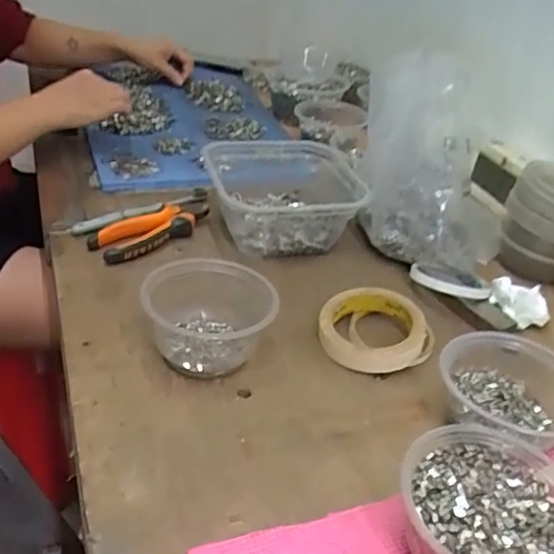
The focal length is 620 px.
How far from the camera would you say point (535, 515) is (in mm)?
378

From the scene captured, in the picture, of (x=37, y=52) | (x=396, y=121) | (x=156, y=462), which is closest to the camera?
(x=156, y=462)

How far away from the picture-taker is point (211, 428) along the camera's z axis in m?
0.481

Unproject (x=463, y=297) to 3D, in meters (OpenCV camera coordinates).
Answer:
(0.191, 0.021, 0.630)

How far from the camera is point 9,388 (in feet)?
3.877

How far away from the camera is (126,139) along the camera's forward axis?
34.47 inches

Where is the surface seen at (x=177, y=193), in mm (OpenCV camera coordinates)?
(-125, -105, 776)

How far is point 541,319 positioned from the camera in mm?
634

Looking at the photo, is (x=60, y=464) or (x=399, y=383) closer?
(x=399, y=383)

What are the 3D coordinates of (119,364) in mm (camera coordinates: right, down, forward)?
(-135, 75, 527)

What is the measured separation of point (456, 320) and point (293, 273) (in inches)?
7.35

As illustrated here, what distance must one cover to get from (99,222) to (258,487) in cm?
36.8

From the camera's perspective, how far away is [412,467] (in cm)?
39.7

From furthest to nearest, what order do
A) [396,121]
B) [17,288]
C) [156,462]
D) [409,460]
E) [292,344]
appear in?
[17,288] > [396,121] > [292,344] > [156,462] > [409,460]

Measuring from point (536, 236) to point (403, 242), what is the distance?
14.8 cm

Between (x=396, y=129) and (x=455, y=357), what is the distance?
0.874ft

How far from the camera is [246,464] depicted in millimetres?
463

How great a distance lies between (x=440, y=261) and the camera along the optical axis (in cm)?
68.3

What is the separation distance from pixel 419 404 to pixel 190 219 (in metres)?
0.329

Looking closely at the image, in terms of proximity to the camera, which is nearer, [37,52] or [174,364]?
[174,364]

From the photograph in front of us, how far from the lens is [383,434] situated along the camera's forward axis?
0.505 m

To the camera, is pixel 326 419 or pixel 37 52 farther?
pixel 37 52

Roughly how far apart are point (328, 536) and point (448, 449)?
0.099 m
